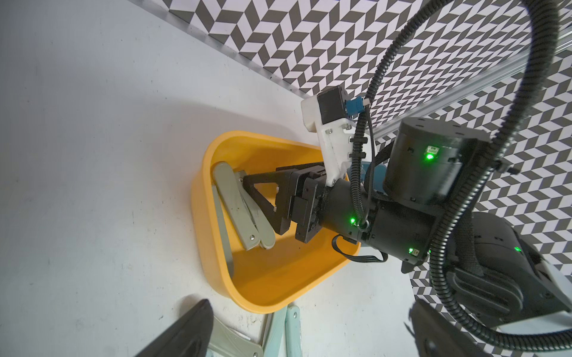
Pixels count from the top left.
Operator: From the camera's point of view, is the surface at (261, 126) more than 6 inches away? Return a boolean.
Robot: true
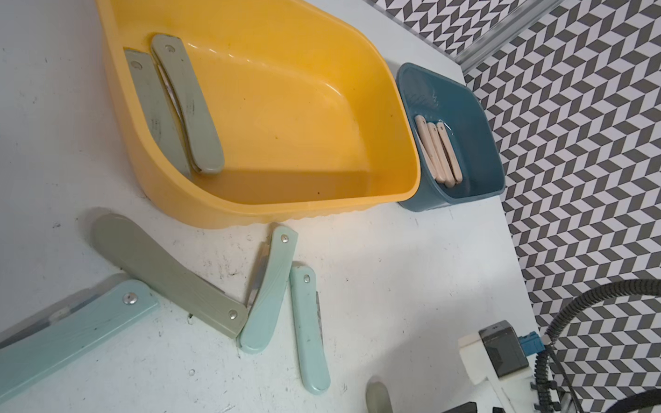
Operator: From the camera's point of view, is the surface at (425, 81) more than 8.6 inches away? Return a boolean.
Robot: true
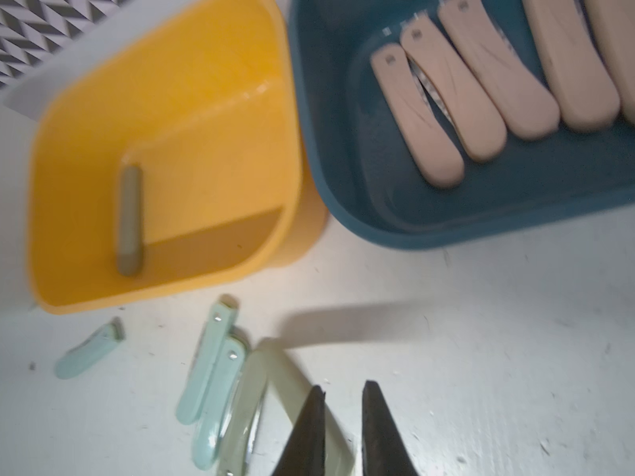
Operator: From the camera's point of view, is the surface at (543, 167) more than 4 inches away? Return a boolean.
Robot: true
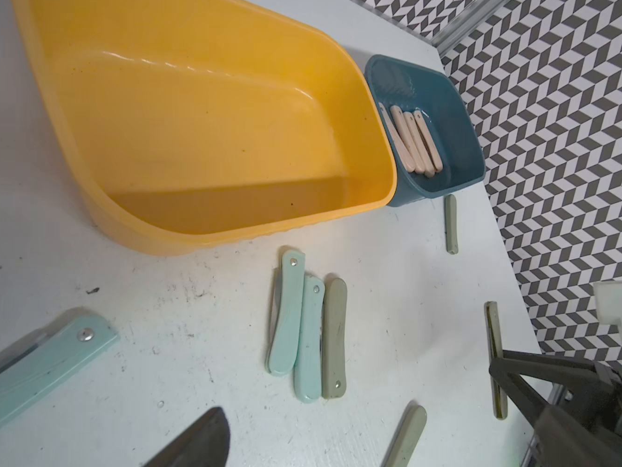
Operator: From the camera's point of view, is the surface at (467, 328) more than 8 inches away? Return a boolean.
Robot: true
